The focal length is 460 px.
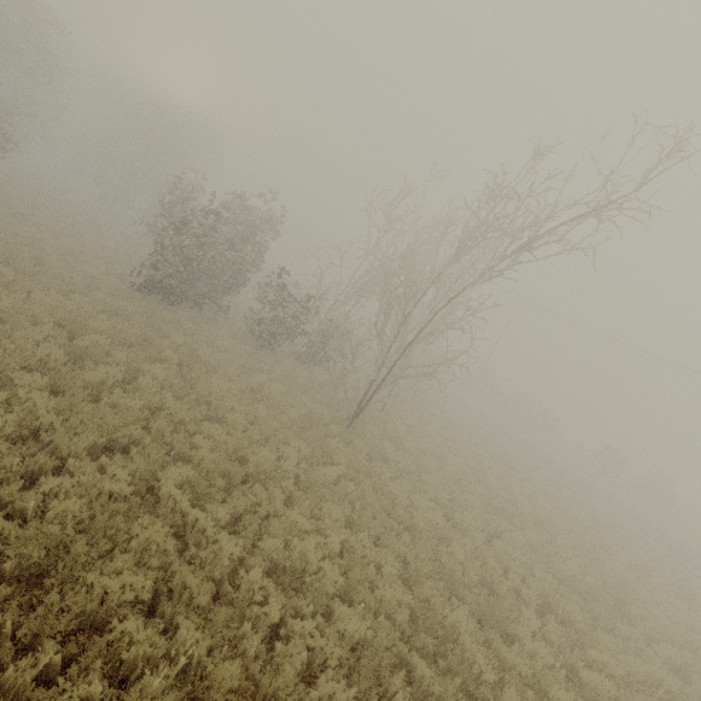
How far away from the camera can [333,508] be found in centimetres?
1017

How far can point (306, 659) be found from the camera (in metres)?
6.05

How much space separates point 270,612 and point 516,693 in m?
4.04

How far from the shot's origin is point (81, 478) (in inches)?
269

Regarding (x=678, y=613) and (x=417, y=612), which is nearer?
(x=417, y=612)

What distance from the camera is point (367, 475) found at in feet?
44.0

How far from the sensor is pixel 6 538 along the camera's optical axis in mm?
5463

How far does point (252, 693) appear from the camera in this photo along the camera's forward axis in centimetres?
560

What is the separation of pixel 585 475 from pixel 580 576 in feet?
81.4

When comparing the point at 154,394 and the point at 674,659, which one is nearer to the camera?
the point at 154,394

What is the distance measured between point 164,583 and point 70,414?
3.85m

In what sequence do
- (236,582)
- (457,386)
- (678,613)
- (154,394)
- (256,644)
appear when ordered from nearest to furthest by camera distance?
(256,644), (236,582), (154,394), (678,613), (457,386)

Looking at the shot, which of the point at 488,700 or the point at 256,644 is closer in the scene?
the point at 256,644

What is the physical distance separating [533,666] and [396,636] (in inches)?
122

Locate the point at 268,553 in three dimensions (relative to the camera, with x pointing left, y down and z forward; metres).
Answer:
(1.39, 3.31, 7.71)

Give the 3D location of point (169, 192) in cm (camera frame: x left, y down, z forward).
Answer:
(994, -870, 2366)

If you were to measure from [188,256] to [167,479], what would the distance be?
44.9ft

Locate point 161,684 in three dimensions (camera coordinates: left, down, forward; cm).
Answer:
(190, 330, 469)

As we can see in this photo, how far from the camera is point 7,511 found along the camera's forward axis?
5631 millimetres

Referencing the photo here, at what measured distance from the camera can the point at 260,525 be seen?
849cm

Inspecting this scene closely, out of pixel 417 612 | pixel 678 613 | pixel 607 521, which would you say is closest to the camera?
pixel 417 612
